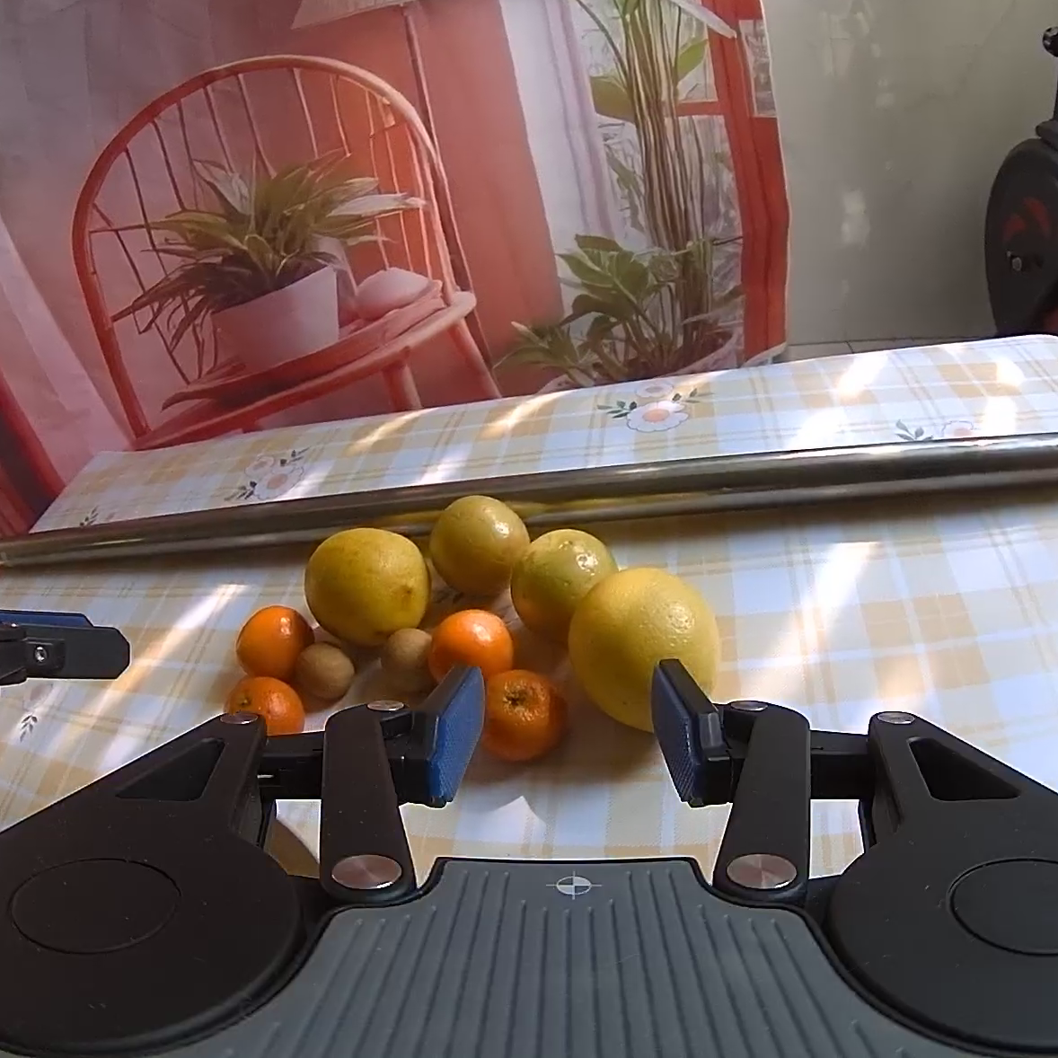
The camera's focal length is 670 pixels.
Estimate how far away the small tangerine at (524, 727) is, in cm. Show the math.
Physical size ≈ 3.6 cm
Edge pixels: (522, 762), (528, 670)
Size in pixels = sqrt((528 - 522)^2 + (762 - 670)^2) = 92 px
Distance from the camera = focal length * physical size / size in pixels = 670 * 3.6 / 92 = 26.2 cm
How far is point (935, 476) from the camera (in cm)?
29.9
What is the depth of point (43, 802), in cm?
26.2
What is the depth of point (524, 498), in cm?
34.2
